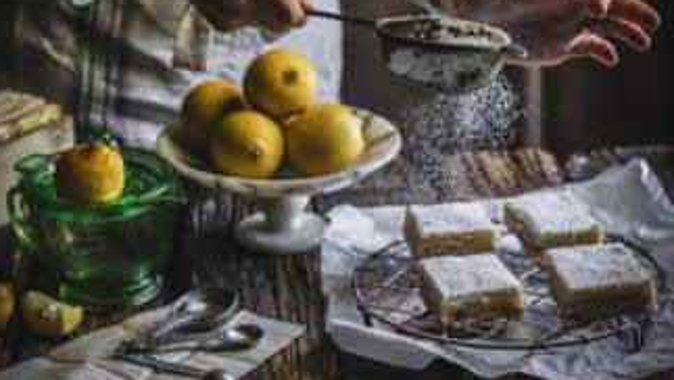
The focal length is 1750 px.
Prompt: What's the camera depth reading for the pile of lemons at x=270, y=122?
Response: The scene depth at the pile of lemons at x=270, y=122 is 1.47m.

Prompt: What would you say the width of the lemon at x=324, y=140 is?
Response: The span of the lemon at x=324, y=140 from edge to edge is 0.06m.

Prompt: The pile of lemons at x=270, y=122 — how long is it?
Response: The real-world length of the pile of lemons at x=270, y=122 comes to approximately 0.15m.

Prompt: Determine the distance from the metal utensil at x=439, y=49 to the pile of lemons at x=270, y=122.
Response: In the real scene, the metal utensil at x=439, y=49 and the pile of lemons at x=270, y=122 are separated by 0.18m, point to point.

